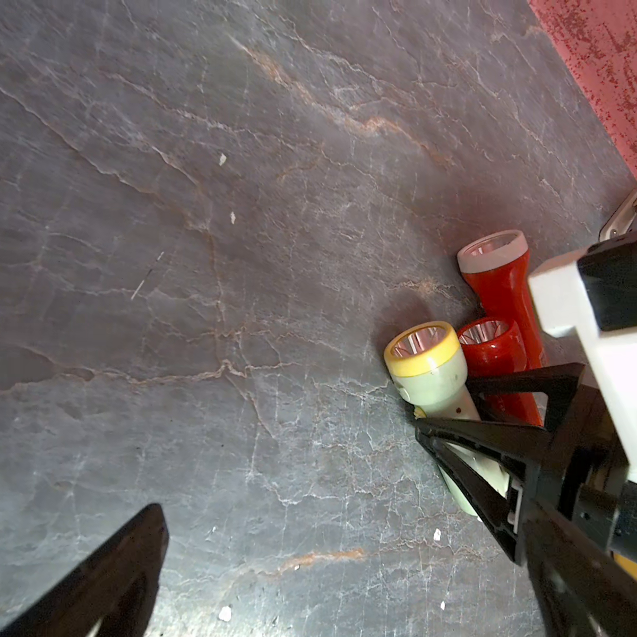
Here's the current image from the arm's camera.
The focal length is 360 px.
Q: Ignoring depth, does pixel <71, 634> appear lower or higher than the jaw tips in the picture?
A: In the picture, pixel <71, 634> appears lower than the jaw tips.
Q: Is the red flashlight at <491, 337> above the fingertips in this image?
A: Yes.
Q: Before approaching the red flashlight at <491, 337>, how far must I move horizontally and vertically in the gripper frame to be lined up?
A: You'd move 10.3 cm to the right and 3.7 cm down.
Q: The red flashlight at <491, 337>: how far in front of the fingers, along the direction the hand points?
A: Still 15.4 cm.
